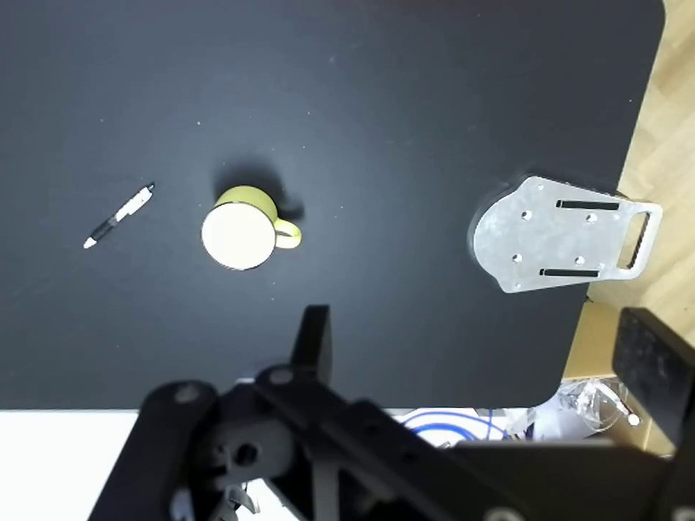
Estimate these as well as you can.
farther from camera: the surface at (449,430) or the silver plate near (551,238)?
The surface at (449,430)
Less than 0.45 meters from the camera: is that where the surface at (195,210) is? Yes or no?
No
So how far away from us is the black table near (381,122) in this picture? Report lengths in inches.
28.3 inches
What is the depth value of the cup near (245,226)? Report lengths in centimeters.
68.3 centimeters
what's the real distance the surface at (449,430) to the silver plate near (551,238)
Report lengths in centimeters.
42.6 centimeters
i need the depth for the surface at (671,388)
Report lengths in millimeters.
126 millimeters
